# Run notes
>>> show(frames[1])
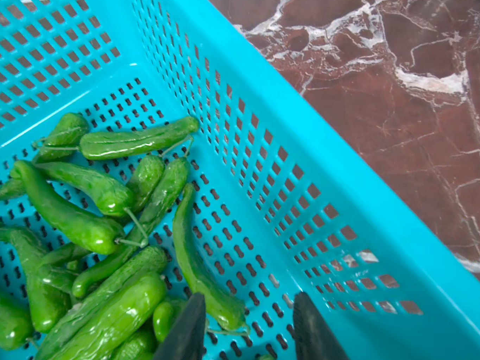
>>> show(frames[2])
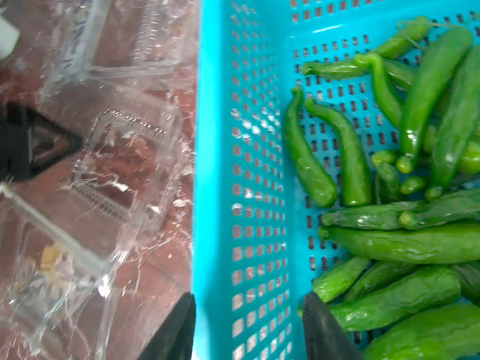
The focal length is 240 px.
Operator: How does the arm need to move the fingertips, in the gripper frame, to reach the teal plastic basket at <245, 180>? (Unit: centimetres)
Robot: Left 0.2 centimetres; up 1.8 centimetres; forward 6.4 centimetres
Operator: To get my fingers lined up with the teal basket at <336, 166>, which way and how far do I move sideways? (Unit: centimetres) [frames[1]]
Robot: Right 3.3 centimetres
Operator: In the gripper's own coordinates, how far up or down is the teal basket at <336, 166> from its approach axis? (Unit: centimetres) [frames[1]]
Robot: Up 4.9 centimetres
